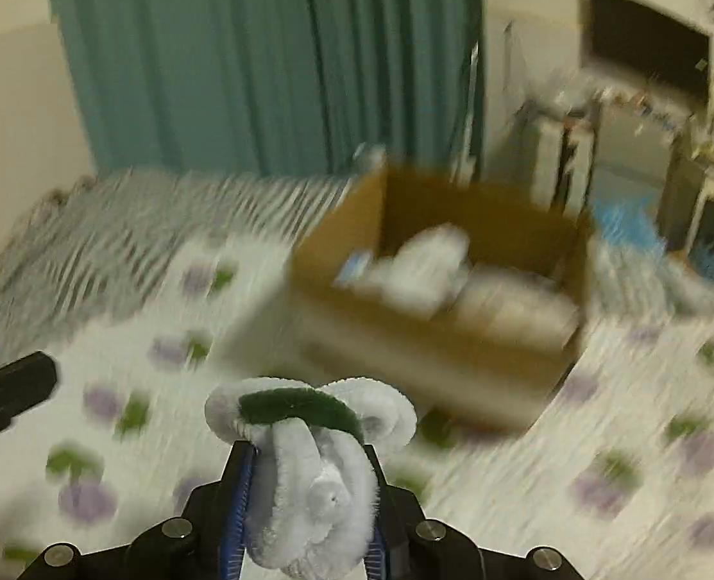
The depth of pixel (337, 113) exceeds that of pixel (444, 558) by 201.2 centimetres.
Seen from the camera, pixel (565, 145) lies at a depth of 143.0 centimetres.
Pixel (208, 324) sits 38.6 centimetres from the camera.
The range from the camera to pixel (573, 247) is 33.7 centimetres.
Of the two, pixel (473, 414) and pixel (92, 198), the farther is pixel (92, 198).
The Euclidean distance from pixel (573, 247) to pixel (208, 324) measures 37.1 centimetres.
